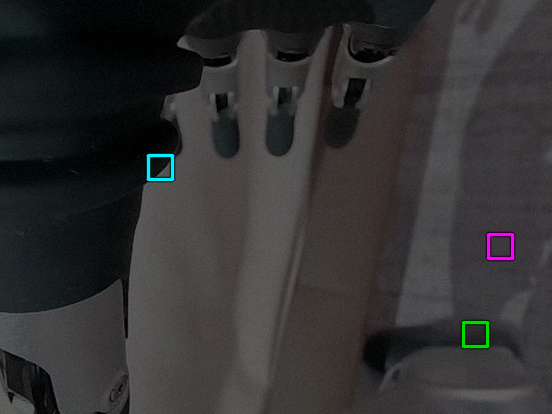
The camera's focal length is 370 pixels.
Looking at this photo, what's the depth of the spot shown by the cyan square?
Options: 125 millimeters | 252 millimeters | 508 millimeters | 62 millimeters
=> 62 millimeters
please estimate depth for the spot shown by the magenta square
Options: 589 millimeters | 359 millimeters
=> 589 millimeters
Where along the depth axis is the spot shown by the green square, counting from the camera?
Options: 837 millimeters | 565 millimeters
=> 565 millimeters
